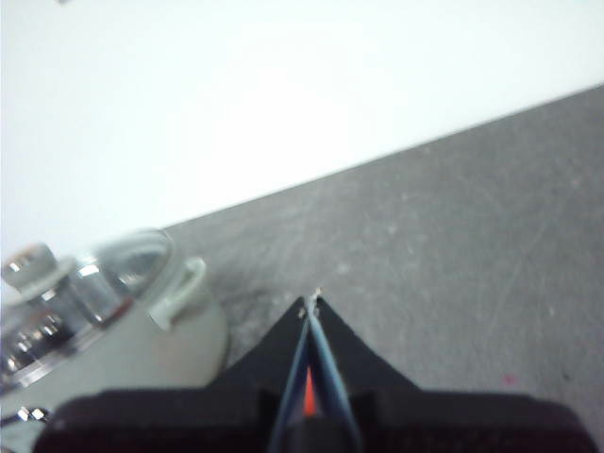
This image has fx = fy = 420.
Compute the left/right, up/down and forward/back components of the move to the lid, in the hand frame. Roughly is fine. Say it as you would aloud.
twenty-seven centimetres to the left / twenty centimetres down / twenty-eight centimetres forward
